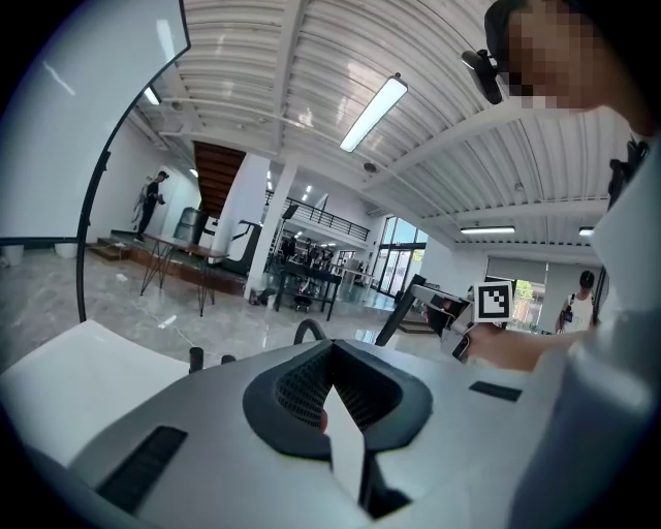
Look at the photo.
- Taking depth into account, what's the distance between the point at x=355, y=313 and the point at x=387, y=244, in centimeters? No need to be exact.
- 256 cm
- Could you estimate how far the point at x=455, y=225 is from the camera, in centimeters? No need to be exact.
- 328 cm
- i need the depth for the point at x=387, y=244
In centimeters, please. No need to be exact.
- 478 cm
- what depth is the point at x=382, y=190 at
In centimeters, please. No need to be exact.
- 319 cm
